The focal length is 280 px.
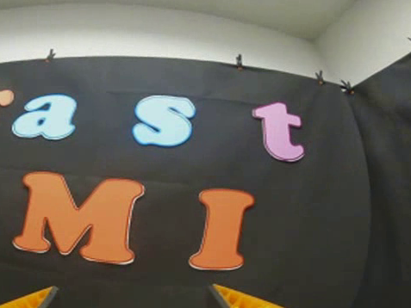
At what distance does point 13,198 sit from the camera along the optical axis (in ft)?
2.399

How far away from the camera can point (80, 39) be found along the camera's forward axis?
1380 mm

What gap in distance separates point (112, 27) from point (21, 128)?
103.2 centimetres

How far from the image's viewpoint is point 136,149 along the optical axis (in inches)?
34.14

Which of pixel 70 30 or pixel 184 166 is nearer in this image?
pixel 184 166

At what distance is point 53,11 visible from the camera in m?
1.449

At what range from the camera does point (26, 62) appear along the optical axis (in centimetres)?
94.9

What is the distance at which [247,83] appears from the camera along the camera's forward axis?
1072mm

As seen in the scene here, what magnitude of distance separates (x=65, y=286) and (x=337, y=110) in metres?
1.273

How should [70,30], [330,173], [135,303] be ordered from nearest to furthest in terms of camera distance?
1. [135,303]
2. [330,173]
3. [70,30]

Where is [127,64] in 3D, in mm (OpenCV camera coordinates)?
(-273, -404, 1009)

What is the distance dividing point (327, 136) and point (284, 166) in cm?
27.0

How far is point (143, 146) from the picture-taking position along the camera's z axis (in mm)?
877

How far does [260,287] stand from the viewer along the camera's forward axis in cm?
78.3

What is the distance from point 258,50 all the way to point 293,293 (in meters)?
1.581

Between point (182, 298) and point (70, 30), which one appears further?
point (70, 30)

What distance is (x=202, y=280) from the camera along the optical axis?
0.759m

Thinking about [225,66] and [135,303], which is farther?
[225,66]

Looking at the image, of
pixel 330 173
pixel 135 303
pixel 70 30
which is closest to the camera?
pixel 135 303

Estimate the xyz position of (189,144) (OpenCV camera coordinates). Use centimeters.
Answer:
(-5.1, -3.3, 90.7)

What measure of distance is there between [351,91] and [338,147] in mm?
408

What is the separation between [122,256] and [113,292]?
0.431 feet

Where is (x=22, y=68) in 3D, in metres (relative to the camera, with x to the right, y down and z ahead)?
(-0.705, -0.441, 0.936)
